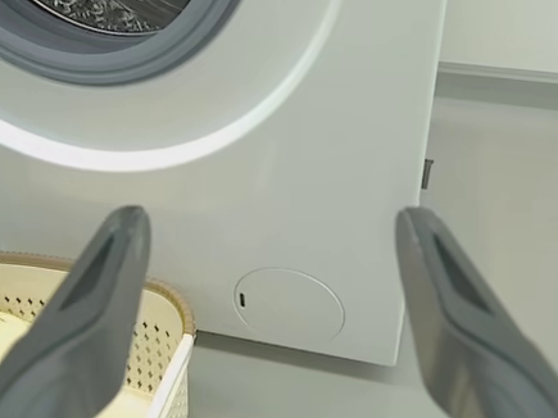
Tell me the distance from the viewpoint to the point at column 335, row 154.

~19.5 inches.

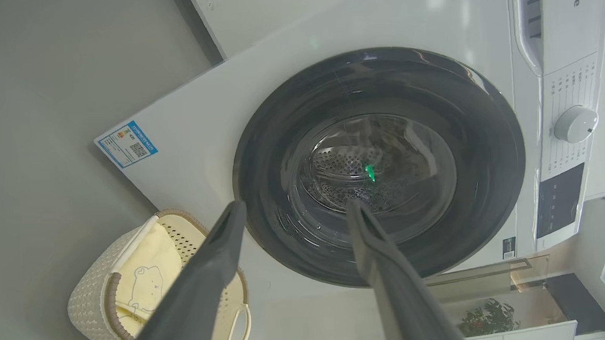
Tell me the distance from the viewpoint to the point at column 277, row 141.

~15.8 inches.

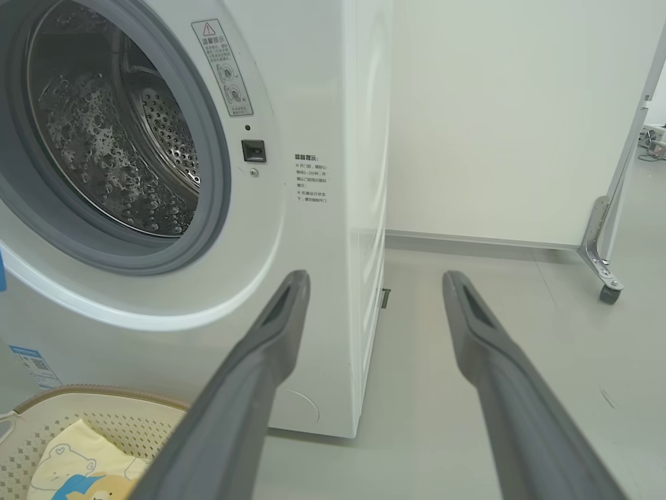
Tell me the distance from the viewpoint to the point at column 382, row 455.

~20.1 inches.

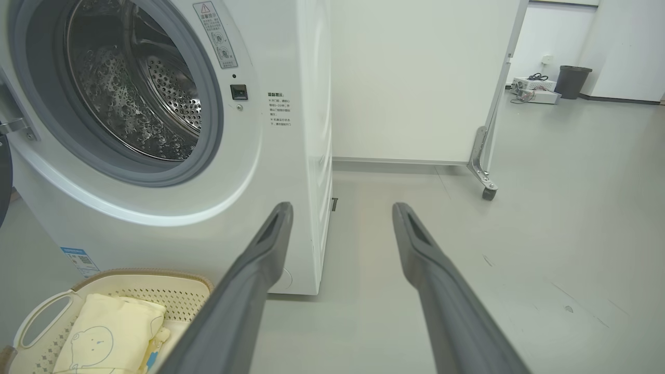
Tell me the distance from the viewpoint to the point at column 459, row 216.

~34.1 inches.

